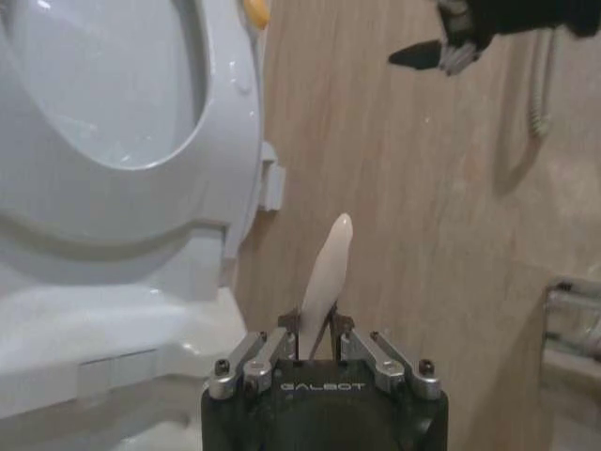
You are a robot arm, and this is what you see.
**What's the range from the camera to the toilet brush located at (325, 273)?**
188 millimetres

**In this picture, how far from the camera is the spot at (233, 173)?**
426 millimetres

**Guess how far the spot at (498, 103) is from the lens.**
546 millimetres

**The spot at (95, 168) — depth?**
305 millimetres

